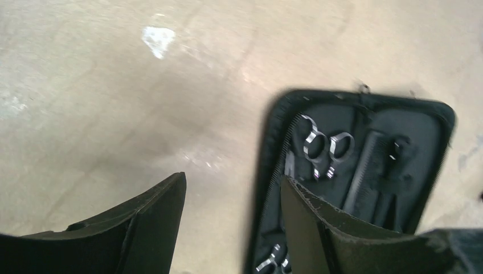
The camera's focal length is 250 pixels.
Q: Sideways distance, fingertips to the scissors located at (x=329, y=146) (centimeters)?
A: right by 8.1
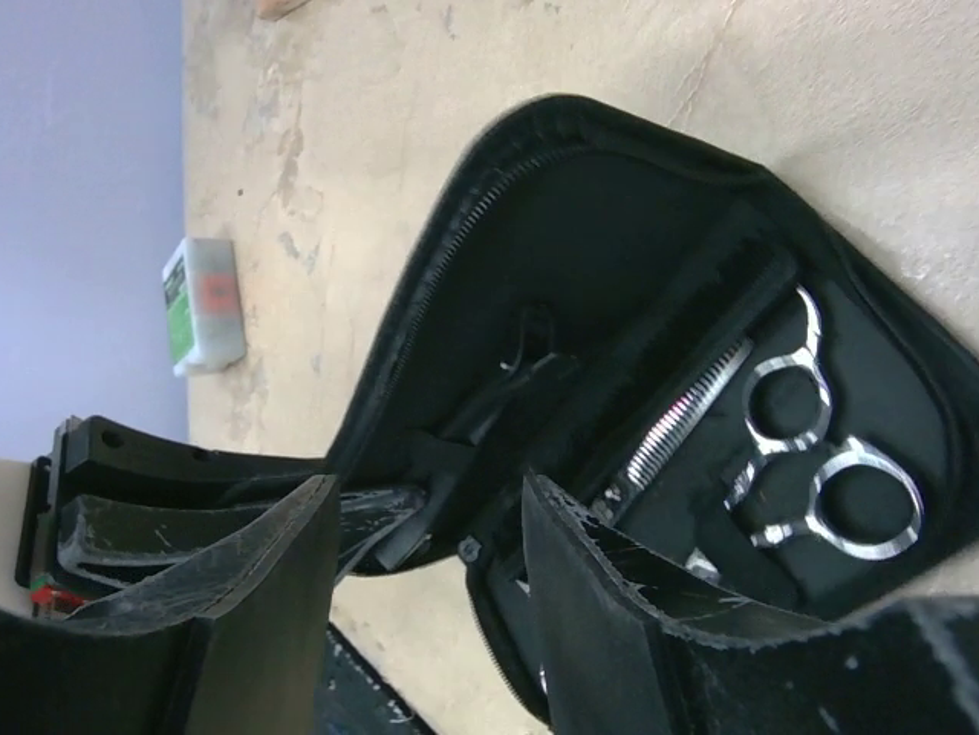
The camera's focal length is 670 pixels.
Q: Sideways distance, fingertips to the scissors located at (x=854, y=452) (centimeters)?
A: right by 11.1
